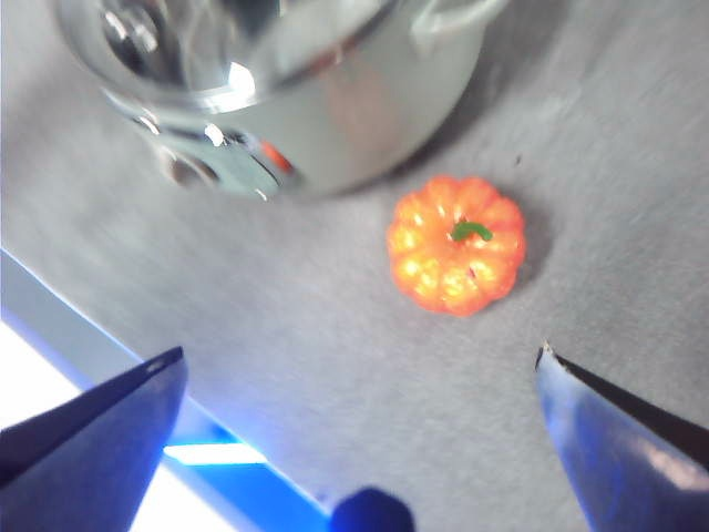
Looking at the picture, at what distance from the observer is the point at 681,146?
0.993ft

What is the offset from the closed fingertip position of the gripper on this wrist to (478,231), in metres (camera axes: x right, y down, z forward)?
(0.063, -0.044, 0.139)

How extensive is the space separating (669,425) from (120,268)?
402 mm

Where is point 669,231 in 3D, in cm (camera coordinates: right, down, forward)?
(17.9, -1.9, 29.4)

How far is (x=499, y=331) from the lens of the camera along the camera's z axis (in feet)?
1.008

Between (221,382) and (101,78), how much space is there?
0.669ft

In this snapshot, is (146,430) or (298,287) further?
(298,287)

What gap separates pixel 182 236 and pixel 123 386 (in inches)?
12.72

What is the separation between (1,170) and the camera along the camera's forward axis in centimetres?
46.4

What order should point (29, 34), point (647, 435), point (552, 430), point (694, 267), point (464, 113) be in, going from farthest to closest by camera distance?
point (29, 34) > point (464, 113) > point (694, 267) > point (552, 430) > point (647, 435)

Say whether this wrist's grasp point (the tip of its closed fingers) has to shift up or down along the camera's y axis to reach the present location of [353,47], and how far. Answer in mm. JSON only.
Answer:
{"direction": "up", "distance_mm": 125}

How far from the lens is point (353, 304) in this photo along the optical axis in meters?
0.337

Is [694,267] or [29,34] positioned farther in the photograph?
[29,34]

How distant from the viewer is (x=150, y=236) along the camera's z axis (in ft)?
1.306

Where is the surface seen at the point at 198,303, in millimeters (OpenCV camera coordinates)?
(-122, 29, 370)

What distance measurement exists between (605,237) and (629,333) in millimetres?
58

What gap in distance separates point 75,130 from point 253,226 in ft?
0.697

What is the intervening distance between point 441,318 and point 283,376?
114 mm

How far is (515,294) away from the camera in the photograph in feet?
1.017

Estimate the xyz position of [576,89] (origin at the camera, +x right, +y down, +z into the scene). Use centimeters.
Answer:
(14.0, -11.5, 33.0)

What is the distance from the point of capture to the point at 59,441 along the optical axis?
0.067 m

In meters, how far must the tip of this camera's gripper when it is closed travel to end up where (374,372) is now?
0.192

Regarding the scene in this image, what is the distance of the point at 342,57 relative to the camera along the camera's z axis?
23.0 cm

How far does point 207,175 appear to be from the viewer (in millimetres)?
301

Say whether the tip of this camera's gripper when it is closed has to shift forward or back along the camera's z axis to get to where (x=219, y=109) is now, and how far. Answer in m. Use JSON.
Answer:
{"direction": "forward", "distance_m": 0.106}

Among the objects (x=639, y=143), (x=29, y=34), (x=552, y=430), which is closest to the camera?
(x=552, y=430)

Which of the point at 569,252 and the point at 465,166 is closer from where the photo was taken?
the point at 569,252
